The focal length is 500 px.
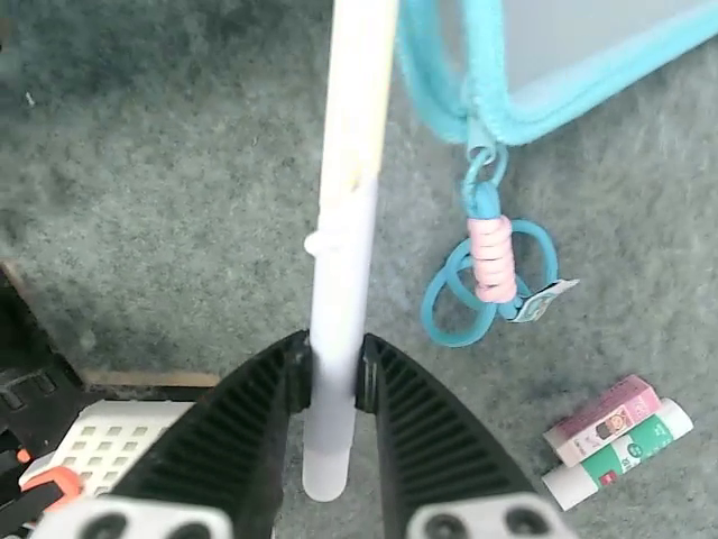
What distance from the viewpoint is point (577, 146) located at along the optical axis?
0.776ft

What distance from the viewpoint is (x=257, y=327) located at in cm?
23.9

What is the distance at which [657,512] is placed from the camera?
295 mm

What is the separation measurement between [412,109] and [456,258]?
7.1 centimetres

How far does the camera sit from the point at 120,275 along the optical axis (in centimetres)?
22.6

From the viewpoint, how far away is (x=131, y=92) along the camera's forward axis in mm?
209

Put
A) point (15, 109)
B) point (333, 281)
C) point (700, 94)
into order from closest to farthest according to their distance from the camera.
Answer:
point (333, 281) < point (15, 109) < point (700, 94)

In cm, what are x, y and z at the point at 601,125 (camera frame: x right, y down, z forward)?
(10.8, -6.7, 23.6)

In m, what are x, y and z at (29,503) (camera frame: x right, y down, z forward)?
(-0.149, 0.102, 0.220)

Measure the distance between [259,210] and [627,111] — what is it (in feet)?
0.575

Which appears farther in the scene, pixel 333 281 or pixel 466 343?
pixel 466 343

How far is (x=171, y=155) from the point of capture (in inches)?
8.52

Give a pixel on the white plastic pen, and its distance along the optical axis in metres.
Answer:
(347, 170), 0.110 metres

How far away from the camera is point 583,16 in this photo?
0.224m

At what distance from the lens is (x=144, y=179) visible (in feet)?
0.714

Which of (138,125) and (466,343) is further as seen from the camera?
(466,343)

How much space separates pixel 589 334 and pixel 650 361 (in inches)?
1.56

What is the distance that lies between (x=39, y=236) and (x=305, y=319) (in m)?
0.120
